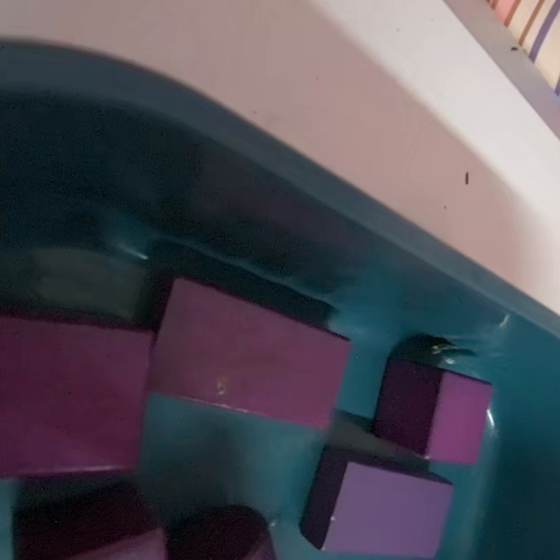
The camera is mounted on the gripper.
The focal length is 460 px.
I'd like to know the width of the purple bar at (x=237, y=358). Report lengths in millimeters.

27 mm

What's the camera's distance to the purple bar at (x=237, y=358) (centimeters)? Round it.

13 cm

